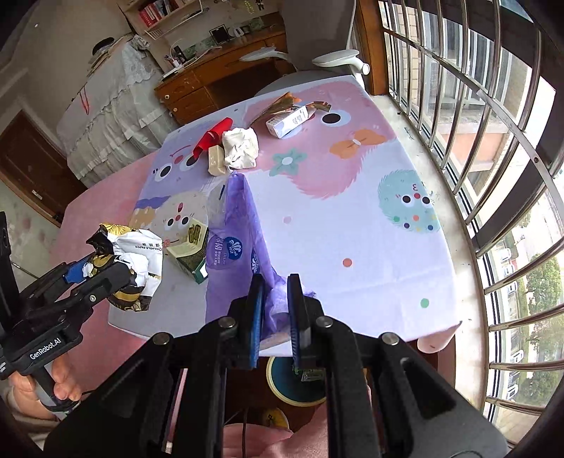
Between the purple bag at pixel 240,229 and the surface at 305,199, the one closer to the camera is the purple bag at pixel 240,229.
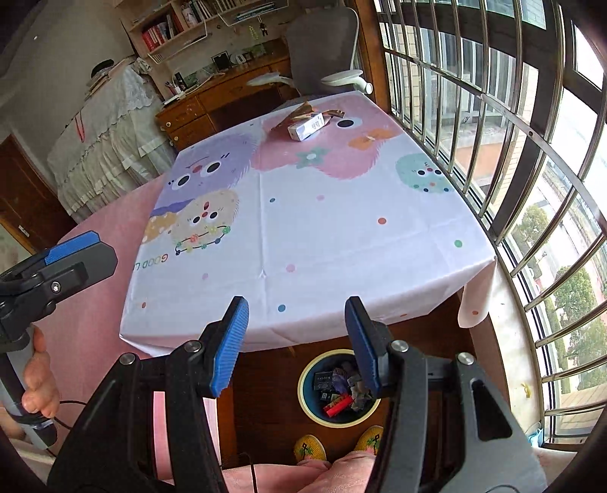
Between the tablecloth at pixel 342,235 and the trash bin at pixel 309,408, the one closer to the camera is the tablecloth.
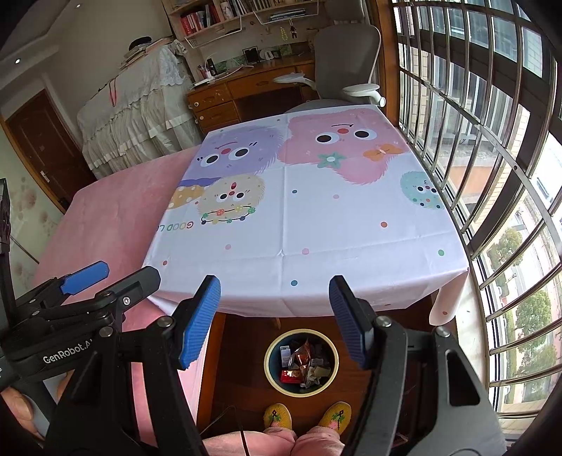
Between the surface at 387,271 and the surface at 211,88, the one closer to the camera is the surface at 387,271.
